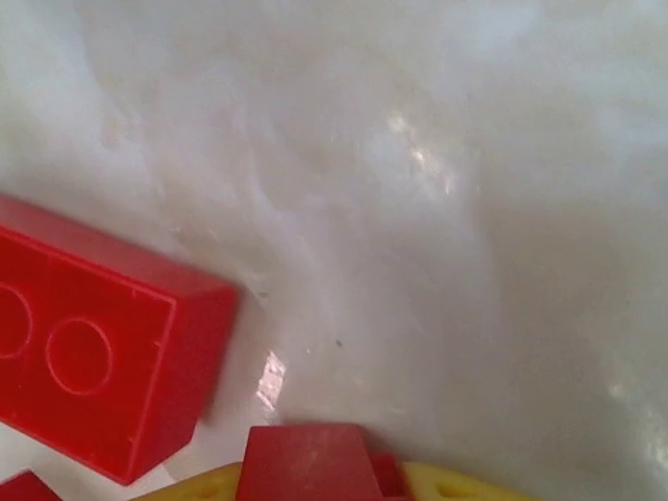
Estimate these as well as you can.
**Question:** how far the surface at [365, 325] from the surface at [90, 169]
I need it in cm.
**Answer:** 6.3 cm.

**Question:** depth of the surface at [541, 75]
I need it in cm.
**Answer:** 8.8 cm.

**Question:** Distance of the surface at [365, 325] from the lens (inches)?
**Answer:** 3.8 in.

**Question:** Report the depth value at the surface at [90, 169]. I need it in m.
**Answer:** 0.111 m.

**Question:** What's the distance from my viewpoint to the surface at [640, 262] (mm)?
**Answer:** 85 mm.

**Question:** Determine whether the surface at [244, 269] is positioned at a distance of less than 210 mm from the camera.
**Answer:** Yes.

